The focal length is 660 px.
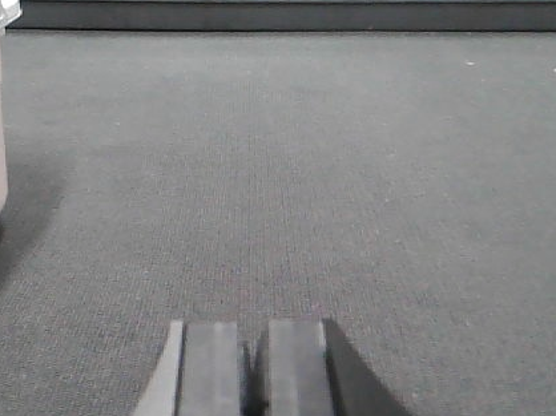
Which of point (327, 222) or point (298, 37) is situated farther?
point (298, 37)

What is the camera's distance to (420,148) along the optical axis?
1.880ft

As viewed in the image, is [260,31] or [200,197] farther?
[260,31]

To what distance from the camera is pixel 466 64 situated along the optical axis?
2.696 ft

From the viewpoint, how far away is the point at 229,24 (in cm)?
99.6

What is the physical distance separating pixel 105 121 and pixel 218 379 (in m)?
0.575

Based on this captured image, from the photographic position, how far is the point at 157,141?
0.588 meters

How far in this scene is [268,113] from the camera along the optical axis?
0.655 m

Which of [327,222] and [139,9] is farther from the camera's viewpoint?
[139,9]

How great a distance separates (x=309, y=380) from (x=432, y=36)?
941mm

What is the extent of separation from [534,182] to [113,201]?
315mm

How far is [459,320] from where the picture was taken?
0.355 m

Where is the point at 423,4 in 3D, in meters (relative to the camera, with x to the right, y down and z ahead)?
(0.213, -0.299, 0.970)

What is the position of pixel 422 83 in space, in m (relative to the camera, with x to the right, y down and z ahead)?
(0.163, -0.142, 0.753)

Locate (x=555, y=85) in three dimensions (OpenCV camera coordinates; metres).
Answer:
(0.300, -0.133, 0.731)

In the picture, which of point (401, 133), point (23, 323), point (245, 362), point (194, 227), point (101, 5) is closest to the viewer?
point (245, 362)

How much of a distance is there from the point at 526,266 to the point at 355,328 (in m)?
0.124

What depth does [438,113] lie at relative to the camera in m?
0.654

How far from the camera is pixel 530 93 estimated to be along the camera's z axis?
2.324 feet

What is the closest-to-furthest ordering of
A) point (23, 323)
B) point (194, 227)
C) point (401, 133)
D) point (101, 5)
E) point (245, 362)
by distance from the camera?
1. point (245, 362)
2. point (23, 323)
3. point (194, 227)
4. point (401, 133)
5. point (101, 5)

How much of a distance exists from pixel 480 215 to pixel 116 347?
265 mm

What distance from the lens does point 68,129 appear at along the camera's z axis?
61.9cm

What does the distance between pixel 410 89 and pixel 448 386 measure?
1.548ft
